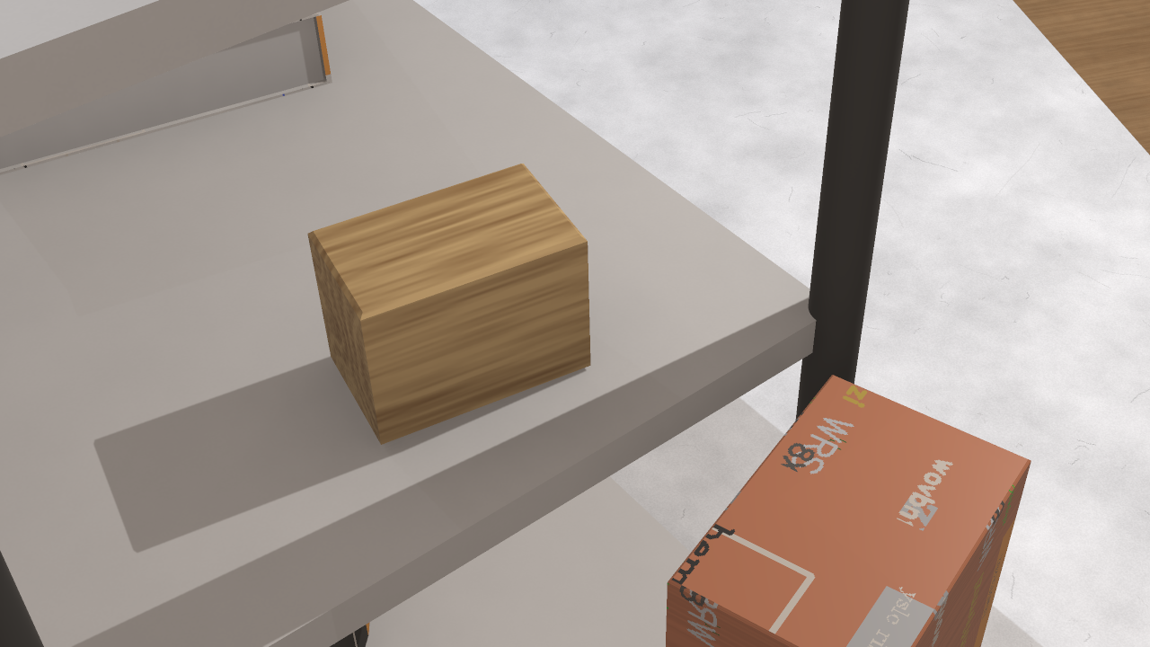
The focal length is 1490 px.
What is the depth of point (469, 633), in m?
0.589
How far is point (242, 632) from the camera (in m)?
0.376
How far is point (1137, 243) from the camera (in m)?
0.774
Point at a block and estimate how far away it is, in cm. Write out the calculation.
Position in the image: (454, 299)
Edge pixels: (328, 343), (587, 259)
Size in the image = sqrt((587 - 328)^2 + (343 - 259)^2) = 272 px
True size: about 8.0 cm
Depth = focal length * true size / size in the image = 1490 * 8.0 / 272 = 43.8 cm
